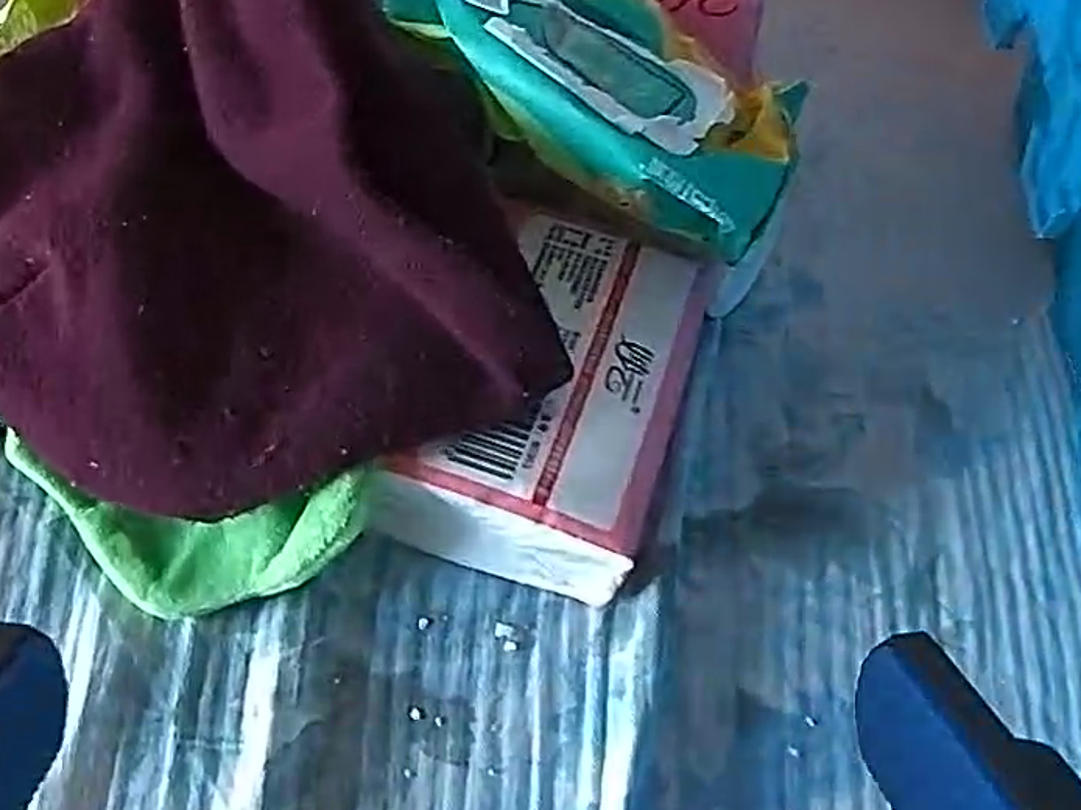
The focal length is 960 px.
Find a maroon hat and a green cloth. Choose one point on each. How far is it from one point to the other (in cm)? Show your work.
Maroon hat: at (223, 242), depth ≈ 28.6 cm
Green cloth: at (207, 553), depth ≈ 30.2 cm
Offset in the image plane ≈ 10.0 cm
Depth offset = 30.2 - 28.6 = 1.6 cm
Total distance = √(offset in the image plane² + depth offset²) = √(10.0² + 1.6²) = 10.1 cm
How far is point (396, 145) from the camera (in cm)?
27.5
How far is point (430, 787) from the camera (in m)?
0.270
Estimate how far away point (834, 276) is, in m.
0.382
